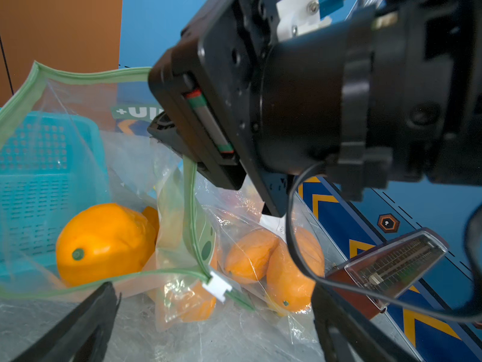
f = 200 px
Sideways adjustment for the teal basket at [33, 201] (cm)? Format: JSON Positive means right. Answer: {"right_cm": -29.9}
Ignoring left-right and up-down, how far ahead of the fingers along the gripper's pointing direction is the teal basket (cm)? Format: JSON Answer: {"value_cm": 21.8}
